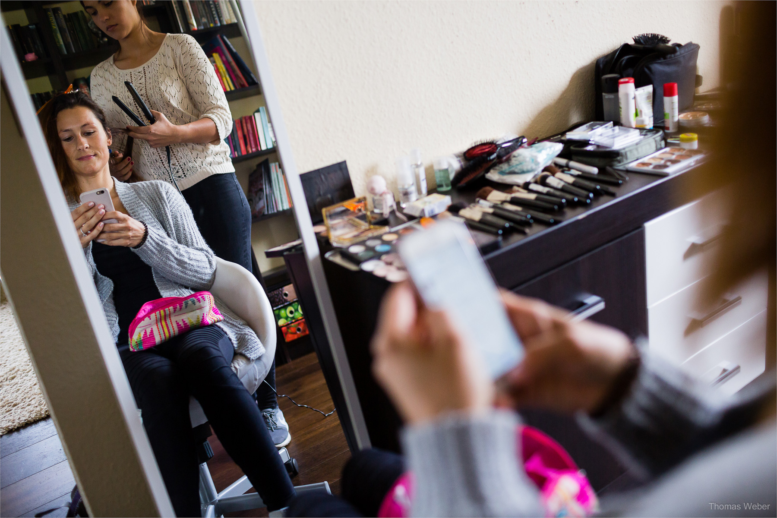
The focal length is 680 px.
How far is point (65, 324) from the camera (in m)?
0.988
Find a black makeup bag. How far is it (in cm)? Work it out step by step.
Position in the image: (651, 71)
Endpoints: (594, 72), (695, 69)
Size in pixels = sqrt((695 - 594)^2 + (72 - 69)^2) = 101 px
True size: about 20.3 cm
Depth = focal length * true size / size in pixels = 680 * 20.3 / 101 = 136.7 cm
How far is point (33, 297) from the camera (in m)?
0.974
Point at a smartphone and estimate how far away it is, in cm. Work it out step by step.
Position in the image: (462, 290)
Endpoints: (422, 232), (513, 367)
Size in pixels = sqrt((513 - 422)^2 + (367 - 232)^2) = 163 px
True size: about 14.3 cm
Depth = focal length * true size / size in pixels = 680 * 14.3 / 163 = 59.7 cm
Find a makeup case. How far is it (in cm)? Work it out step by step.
Position in the image: (616, 154)
Endpoints: (569, 158), (663, 143)
Size in pixels = sqrt((663 - 569)^2 + (158 - 143)^2) = 95 px
True size: about 16.6 cm
Depth = focal length * true size / size in pixels = 680 * 16.6 / 95 = 118.8 cm
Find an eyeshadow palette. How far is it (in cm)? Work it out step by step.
Position in the image: (666, 162)
Endpoints: (623, 168), (703, 154)
Size in pixels = sqrt((703 - 623)^2 + (168 - 154)^2) = 81 px
True size: about 13.5 cm
Depth = focal length * true size / size in pixels = 680 * 13.5 / 81 = 113.3 cm
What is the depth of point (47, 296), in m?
0.976
